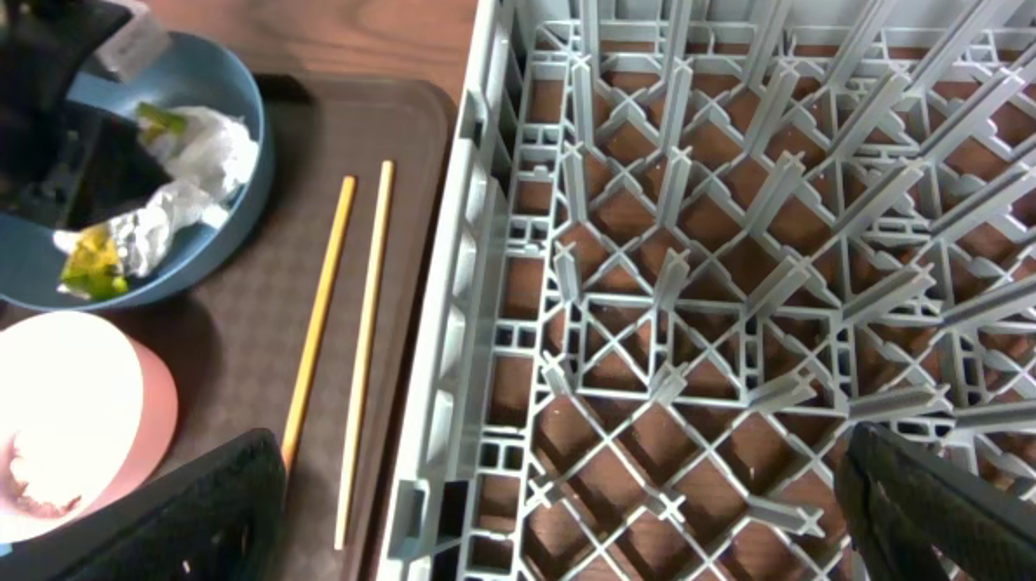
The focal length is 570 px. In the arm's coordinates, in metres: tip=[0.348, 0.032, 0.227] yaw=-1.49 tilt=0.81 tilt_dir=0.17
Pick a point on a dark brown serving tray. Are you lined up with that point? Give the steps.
Dark brown serving tray: at (227, 331)
Going straight down, the gripper lands at: (591, 486)
Gap right in the picture ≈ -0.229 m
Gap up in the picture ≈ 0.090 m
Picture right, in the arm's axes = (cos(yaw), sin(yaw)) = (cos(-1.49), sin(-1.49)) = (0.081, -0.997)
Picture up, in the arm's axes = (-sin(yaw), cos(yaw)) = (0.997, 0.081)
Move = gap right · picture right + gap up · picture up = -0.229 · (0.081, -0.997) + 0.090 · (0.997, 0.081) = (0.071, 0.236) m
New position = tip + move = (0.348, 0.032) + (0.071, 0.236) = (0.419, 0.268) m
Length of the move = √(0.071² + 0.236²) = 0.246 m
Lined up (within 0.02 m)? 0.246 ≥ 0.02, so no
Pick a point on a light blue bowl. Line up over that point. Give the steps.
Light blue bowl: at (199, 77)
Going straight down, the gripper lands at: (591, 486)
Gap right in the picture ≈ -0.268 m
Gap up in the picture ≈ 0.266 m
Picture right, in the arm's axes = (cos(yaw), sin(yaw)) = (cos(-1.49), sin(-1.49)) = (0.081, -0.997)
Picture up, in the arm's axes = (-sin(yaw), cos(yaw)) = (0.997, 0.081)
Move = gap right · picture right + gap up · picture up = -0.268 · (0.081, -0.997) + 0.266 · (0.997, 0.081) = (0.243, 0.289) m
New position = tip + move = (0.348, 0.032) + (0.243, 0.289) = (0.591, 0.321) m
Length of the move = √(0.243² + 0.289²) = 0.378 m
Lined up to begin with (within 0.02 m)? 0.378 ≥ 0.02, so no
